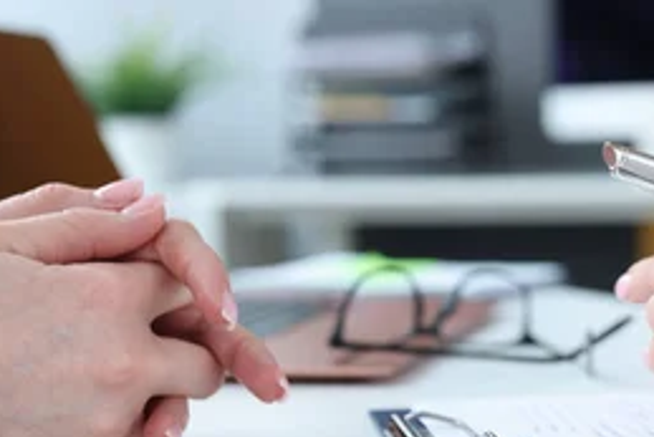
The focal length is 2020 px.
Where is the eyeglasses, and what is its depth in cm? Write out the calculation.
Location: (450, 311)
Edges: (339, 309), (627, 324)
Apparent size = sqrt((627 - 339)^2 + (324 - 309)^2) = 288 px
True size: about 14.2 cm
Depth = focal length * true size / apparent size = 2020 * 14.2 / 288 = 99.6 cm
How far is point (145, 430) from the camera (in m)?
0.75
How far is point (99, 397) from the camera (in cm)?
73.1
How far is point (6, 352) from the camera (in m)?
0.71
